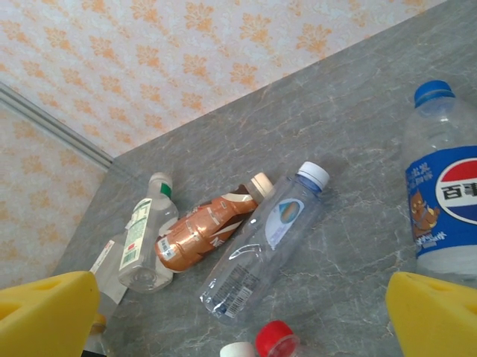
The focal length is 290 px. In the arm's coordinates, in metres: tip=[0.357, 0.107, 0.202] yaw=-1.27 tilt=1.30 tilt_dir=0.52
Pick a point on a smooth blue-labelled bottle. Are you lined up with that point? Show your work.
Smooth blue-labelled bottle: pixel (447, 216)
Where the gripper would land if it went straight down: below the image
Offset right in the image ≈ 0.069 m
Offset up in the image ≈ 0.073 m
Image right, in the arm's axes = (cos(yaw), sin(yaw)) = (cos(-1.27), sin(-1.27)) = (0.296, -0.955)
Image up, in the arm's axes = (-sin(yaw), cos(yaw)) = (0.955, 0.296)
Move = offset right * image right + offset up * image up = 0.069 * (0.296, -0.955) + 0.073 * (0.955, 0.296) = (0.090, -0.044) m
Target = tip + move = (0.357, 0.107) + (0.090, -0.044) = (0.447, 0.063) m
Distance to move = sqrt(0.090^2 + (-0.044)^2) = 0.100 m
Lined up (within 0.02 m)? 0.100 >= 0.02, so no
